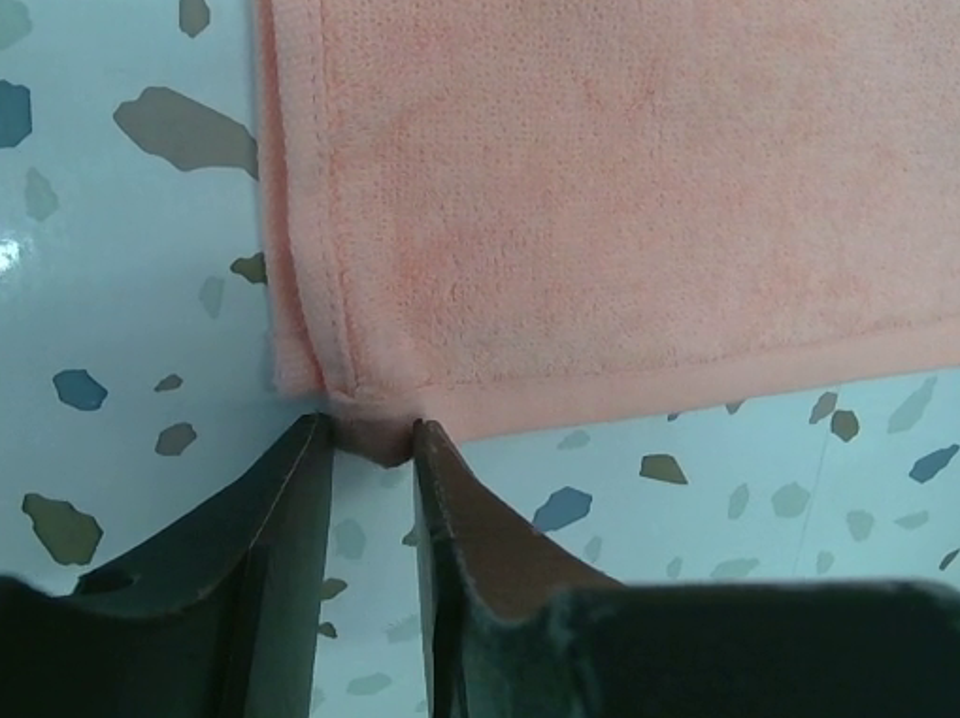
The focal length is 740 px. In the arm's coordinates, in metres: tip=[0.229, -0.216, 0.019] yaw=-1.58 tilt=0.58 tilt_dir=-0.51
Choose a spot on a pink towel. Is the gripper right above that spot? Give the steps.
Pink towel: pixel (630, 134)
Spot straight below the gripper: (367, 428)
Gap right in the picture ≈ 0.055 m
Gap up in the picture ≈ 0.057 m
Picture right, in the arm's axes = (cos(yaw), sin(yaw)) = (cos(-1.58), sin(-1.58)) = (-0.009, -1.000)
Picture up, in the arm's axes = (-sin(yaw), cos(yaw)) = (1.000, -0.009)
Move = gap right × picture right + gap up × picture up = 0.055 × (-0.009, -1.000) + 0.057 × (1.000, -0.009) = (0.057, -0.056) m
Goal = tip + move = (0.229, -0.216) + (0.057, -0.056) = (0.286, -0.272) m
Length of the move = √(0.057² + (-0.056)²) = 0.080 m
Lined up (within 0.02 m)? 0.080 ≥ 0.02, so no
